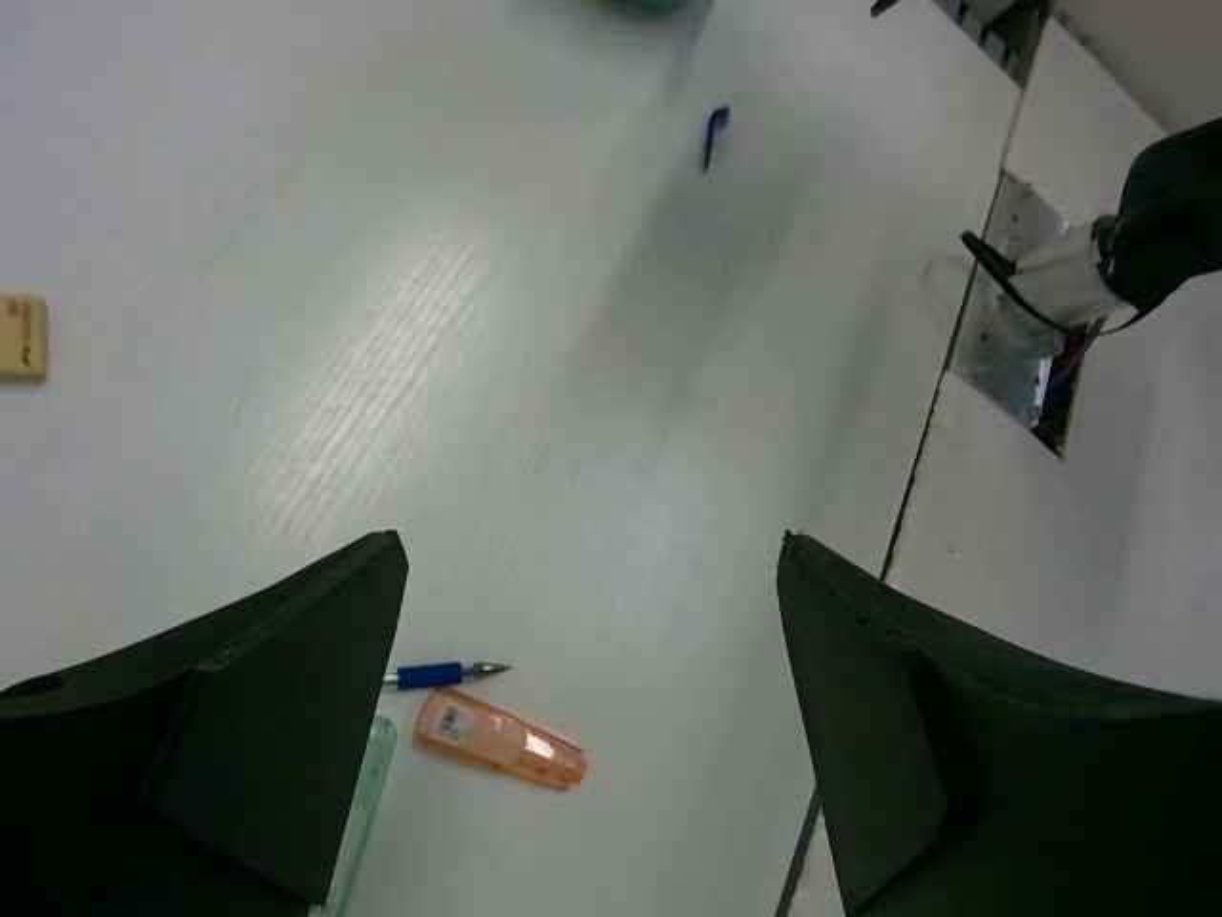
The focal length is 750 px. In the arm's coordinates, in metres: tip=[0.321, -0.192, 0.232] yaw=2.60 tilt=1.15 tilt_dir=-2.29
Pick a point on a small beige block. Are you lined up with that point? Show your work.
Small beige block: pixel (23, 314)
Where the gripper would land, going straight down: (425, 607)
Error right in the picture ≈ -0.168 m
Error up in the picture ≈ 0.112 m
Picture right, in the arm's axes = (cos(yaw), sin(yaw)) = (cos(2.60), sin(2.60)) = (-0.857, 0.516)
Picture up, in the arm's axes = (-sin(yaw), cos(yaw)) = (-0.516, -0.857)
Move = error right × picture right + error up × picture up = -0.168 × (-0.857, 0.516) + 0.112 × (-0.516, -0.857) = (0.086, -0.183) m
Target = tip + move = (0.321, -0.192) + (0.086, -0.183) = (0.407, -0.375) m
Distance to move = √(0.086² + (-0.183)²) = 0.202 m
Lined up (within 0.02 m)? 0.202 ≥ 0.02, so no
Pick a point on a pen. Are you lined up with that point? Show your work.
Pen: pixel (447, 673)
Where the gripper would land, going straight down: (425, 607)
Error right in the picture ≈ 0.012 m
Error up in the picture ≈ -0.030 m
Picture right, in the arm's axes = (cos(yaw), sin(yaw)) = (cos(2.60), sin(2.60)) = (-0.857, 0.516)
Picture up, in the arm's axes = (-sin(yaw), cos(yaw)) = (-0.516, -0.857)
Move = error right × picture right + error up × picture up = 0.012 × (-0.857, 0.516) + (-0.030) × (-0.516, -0.857) = (0.005, 0.032) m
Target = tip + move = (0.321, -0.192) + (0.005, 0.032) = (0.326, -0.160) m
Distance to move = √(0.005² + 0.032²) = 0.032 m
Lined up (within 0.02 m)? 0.032 ≥ 0.02, so no
